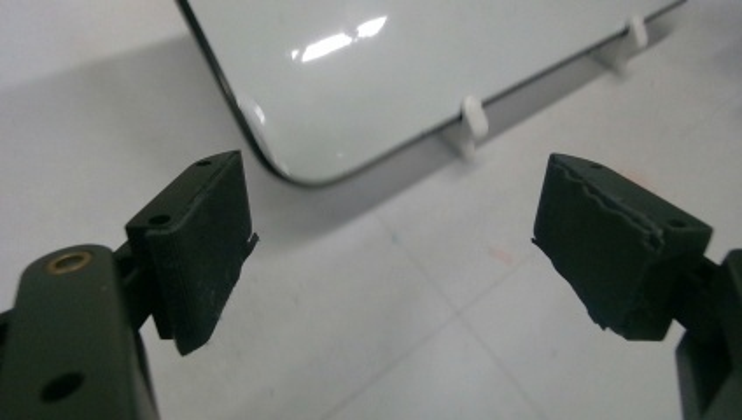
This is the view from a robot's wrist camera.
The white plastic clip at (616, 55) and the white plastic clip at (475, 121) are seventeen centimetres apart.
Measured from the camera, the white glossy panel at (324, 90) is eighteen centimetres away.
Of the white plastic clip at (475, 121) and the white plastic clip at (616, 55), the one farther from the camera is the white plastic clip at (616, 55).
